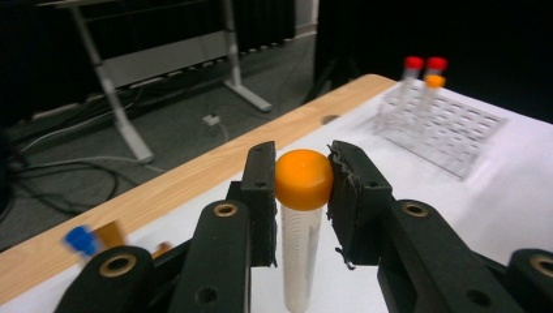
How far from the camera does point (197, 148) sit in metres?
1.47

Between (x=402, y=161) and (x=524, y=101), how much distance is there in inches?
29.88

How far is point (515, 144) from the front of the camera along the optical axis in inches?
18.16

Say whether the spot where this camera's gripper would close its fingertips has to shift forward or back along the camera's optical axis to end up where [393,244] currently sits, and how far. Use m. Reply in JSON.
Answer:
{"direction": "back", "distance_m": 0.044}

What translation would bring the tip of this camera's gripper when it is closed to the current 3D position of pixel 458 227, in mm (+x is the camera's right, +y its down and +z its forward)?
(211, 78, 228)

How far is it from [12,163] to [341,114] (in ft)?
5.42

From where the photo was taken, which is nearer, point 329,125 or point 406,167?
point 406,167

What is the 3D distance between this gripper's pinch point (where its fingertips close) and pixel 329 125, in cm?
41.3

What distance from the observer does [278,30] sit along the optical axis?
248.6 cm

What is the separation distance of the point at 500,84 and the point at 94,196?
1.62 m

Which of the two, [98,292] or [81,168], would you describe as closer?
[98,292]

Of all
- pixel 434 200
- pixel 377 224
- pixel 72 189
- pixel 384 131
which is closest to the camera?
pixel 377 224

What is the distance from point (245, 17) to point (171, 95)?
88.5 cm

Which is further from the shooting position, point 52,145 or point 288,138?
point 52,145

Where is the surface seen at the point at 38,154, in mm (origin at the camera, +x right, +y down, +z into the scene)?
(-1240, -13, 1463)

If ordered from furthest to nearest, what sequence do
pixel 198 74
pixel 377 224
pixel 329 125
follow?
1. pixel 198 74
2. pixel 329 125
3. pixel 377 224

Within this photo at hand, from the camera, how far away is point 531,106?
87.2 cm

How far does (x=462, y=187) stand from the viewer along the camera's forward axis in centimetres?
39.1

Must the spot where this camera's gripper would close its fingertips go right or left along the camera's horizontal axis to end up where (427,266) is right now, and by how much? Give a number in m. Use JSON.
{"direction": "right", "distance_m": 0.019}

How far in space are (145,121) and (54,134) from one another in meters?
0.50

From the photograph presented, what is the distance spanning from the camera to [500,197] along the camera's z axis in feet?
1.23

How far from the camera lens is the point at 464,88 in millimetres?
1036

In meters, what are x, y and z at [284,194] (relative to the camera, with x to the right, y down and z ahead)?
(0.003, 0.013, 0.095)

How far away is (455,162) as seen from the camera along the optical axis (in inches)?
16.01

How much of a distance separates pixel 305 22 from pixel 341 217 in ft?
9.75

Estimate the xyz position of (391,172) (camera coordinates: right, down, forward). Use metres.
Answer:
(0.170, 0.023, 0.417)

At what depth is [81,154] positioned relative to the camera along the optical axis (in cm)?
145.7
